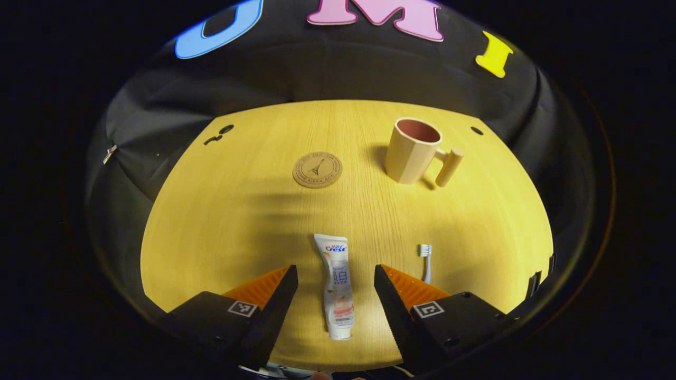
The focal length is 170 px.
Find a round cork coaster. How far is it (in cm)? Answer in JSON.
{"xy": [317, 169], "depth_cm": 30.7}
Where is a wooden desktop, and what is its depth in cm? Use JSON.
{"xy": [222, 221], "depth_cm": 24.2}
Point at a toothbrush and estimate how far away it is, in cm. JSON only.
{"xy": [428, 270], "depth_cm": 19.3}
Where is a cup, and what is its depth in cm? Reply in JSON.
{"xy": [413, 150], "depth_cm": 22.4}
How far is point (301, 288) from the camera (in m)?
0.189
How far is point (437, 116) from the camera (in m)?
0.457
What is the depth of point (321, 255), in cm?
20.0
